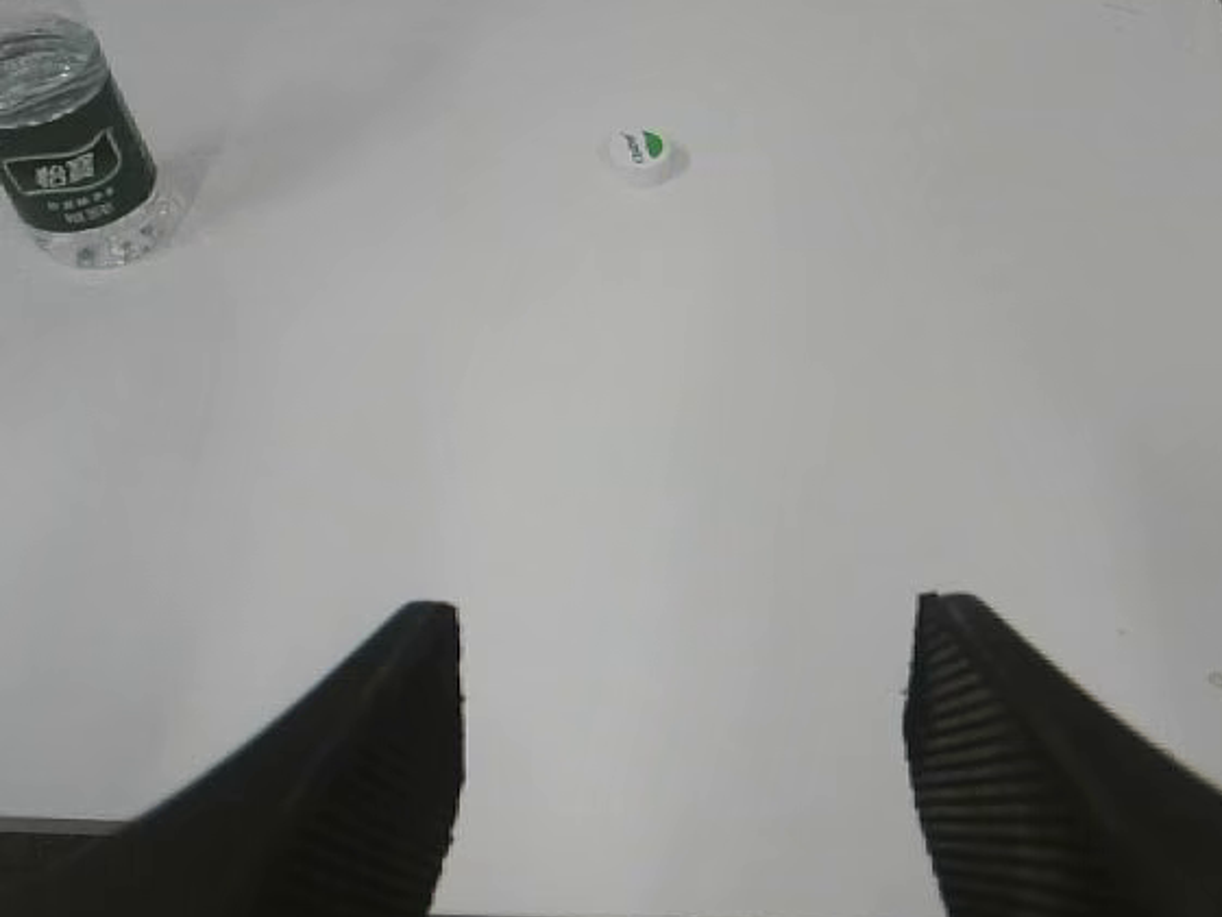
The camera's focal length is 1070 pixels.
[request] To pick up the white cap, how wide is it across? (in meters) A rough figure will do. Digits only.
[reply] 0.03
